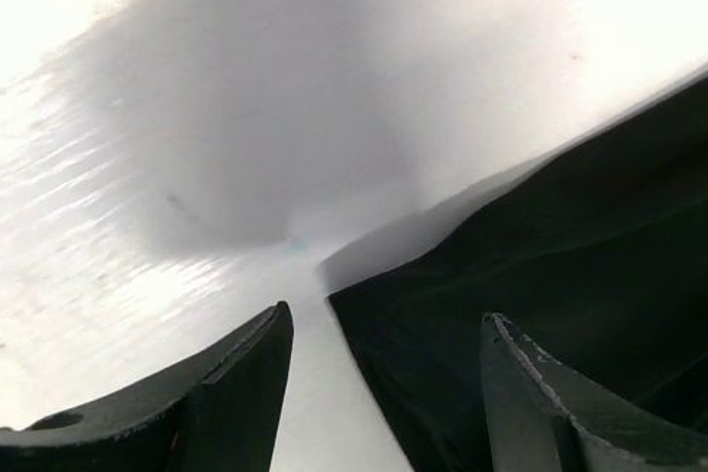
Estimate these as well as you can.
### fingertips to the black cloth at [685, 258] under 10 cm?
No

